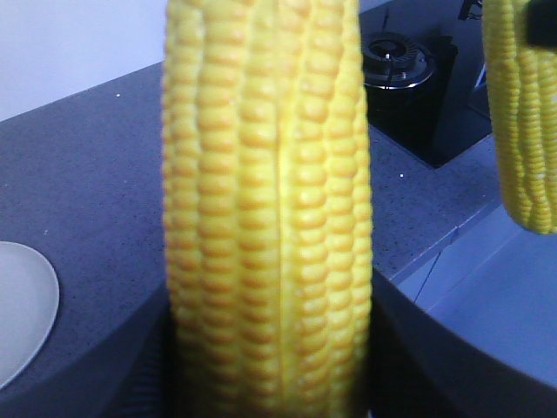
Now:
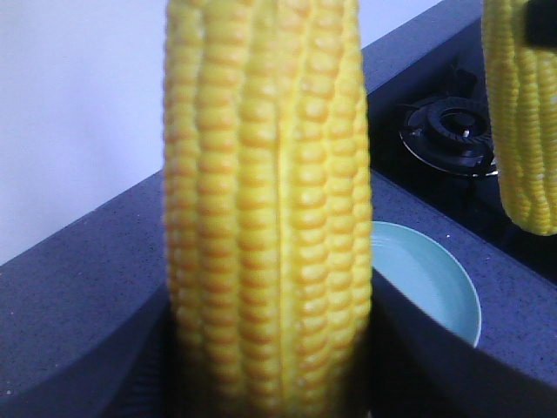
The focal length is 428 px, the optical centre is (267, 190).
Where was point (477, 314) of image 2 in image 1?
hidden
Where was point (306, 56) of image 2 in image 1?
moved
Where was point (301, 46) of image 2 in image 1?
moved
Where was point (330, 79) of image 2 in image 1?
moved
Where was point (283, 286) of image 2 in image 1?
moved
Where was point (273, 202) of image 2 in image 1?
moved
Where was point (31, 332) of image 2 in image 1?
[27, 148]
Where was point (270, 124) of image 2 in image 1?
moved
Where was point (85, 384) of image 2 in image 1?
on the gripper
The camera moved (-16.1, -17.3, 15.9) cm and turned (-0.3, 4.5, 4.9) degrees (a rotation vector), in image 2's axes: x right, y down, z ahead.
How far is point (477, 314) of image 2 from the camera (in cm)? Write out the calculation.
Match in image 1: hidden, so can't triangulate
Estimated depth: about 43.1 cm
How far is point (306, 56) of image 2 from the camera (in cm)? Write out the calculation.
Match in image 1: it moved, so can't triangulate
Estimated depth: about 8.5 cm
